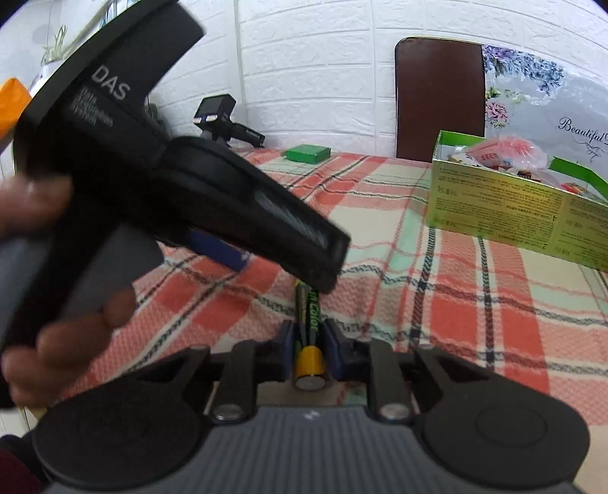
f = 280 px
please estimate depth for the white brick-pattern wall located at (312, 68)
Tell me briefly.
50.3 centimeters, roughly.
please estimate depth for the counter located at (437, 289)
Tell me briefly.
18.4 centimeters, roughly.
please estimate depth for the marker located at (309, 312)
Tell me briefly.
13.7 centimeters, roughly.
